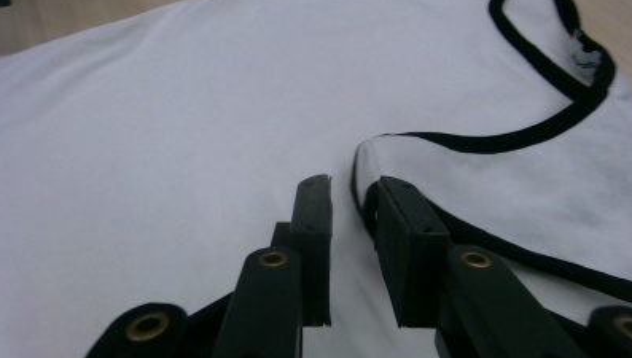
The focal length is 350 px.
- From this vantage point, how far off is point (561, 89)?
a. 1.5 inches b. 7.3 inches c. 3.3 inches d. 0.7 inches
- b
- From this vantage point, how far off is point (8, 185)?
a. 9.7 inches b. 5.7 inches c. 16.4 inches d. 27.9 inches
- b
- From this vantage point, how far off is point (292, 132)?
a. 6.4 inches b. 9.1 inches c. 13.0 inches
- a
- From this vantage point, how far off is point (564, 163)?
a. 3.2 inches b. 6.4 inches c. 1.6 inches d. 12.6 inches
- b
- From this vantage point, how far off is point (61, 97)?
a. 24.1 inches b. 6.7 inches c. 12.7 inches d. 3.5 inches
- b
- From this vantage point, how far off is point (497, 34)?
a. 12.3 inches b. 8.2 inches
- b
